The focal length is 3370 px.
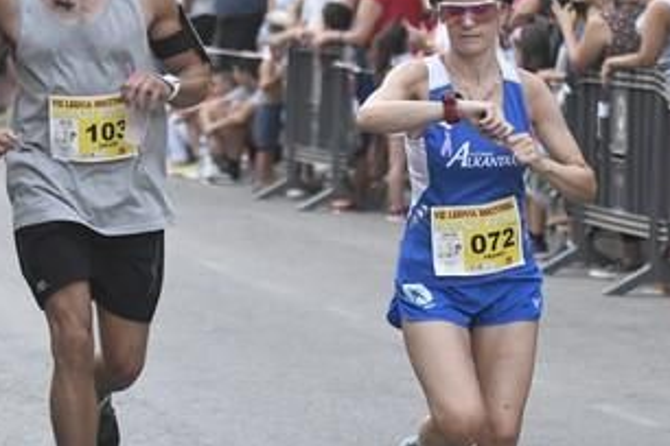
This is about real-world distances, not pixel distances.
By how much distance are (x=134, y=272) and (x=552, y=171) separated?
1234 millimetres

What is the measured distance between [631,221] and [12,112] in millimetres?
7666

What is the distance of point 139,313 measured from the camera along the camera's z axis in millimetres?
9078

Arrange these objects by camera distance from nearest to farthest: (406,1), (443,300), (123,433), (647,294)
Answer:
(443,300), (123,433), (647,294), (406,1)

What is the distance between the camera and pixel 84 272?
29.3 ft

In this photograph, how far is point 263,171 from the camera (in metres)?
23.0

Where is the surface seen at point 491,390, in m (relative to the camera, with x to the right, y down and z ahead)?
(0.39, 0.42, 8.40)

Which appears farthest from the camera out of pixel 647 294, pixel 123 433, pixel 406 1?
pixel 406 1

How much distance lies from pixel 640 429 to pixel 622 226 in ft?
16.4

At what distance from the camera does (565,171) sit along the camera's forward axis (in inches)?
336

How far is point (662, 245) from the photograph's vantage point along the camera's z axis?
16.4m

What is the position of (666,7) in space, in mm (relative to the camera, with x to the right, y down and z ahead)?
(1562, -1016, 15827)

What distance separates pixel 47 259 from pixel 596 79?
8.32 meters

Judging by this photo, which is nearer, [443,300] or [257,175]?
[443,300]

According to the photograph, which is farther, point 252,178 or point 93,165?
point 252,178

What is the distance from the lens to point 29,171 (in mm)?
8986

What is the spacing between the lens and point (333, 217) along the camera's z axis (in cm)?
2099

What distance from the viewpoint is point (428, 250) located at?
333 inches

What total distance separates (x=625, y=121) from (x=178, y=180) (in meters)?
7.80

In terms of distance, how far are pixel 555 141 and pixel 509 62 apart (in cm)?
25

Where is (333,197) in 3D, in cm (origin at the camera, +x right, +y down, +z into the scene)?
(-1, -16, 2172)

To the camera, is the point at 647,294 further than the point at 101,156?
Yes

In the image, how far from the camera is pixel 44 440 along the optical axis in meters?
11.2
